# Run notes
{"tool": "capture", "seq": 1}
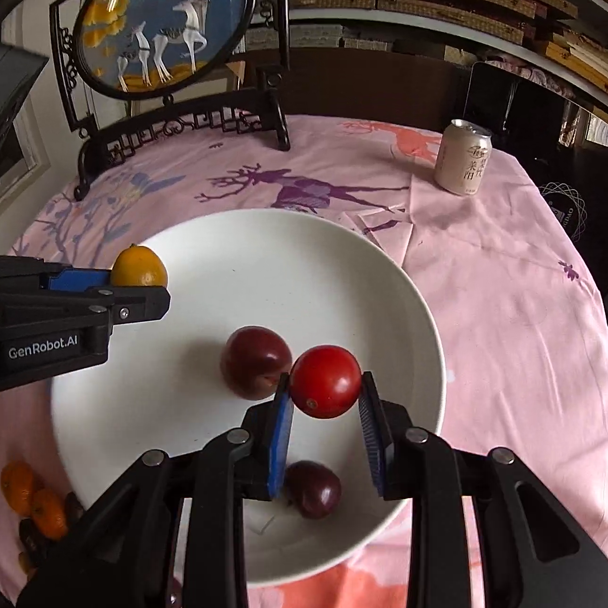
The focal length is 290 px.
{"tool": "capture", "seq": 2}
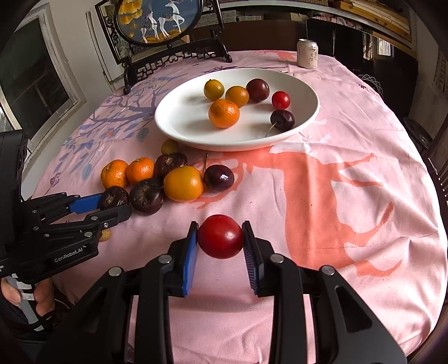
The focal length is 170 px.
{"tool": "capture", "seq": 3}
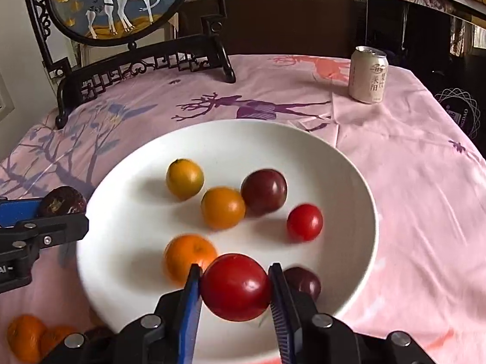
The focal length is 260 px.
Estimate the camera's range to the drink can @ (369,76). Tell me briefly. 34.4 centimetres from the camera.
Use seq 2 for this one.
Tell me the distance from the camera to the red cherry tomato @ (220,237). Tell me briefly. I'd say 10.3 centimetres.
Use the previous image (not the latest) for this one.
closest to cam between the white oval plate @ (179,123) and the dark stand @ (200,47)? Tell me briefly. The closer one is the white oval plate.
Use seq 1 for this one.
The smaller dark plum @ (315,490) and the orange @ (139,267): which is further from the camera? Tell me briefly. The orange sits farther back.
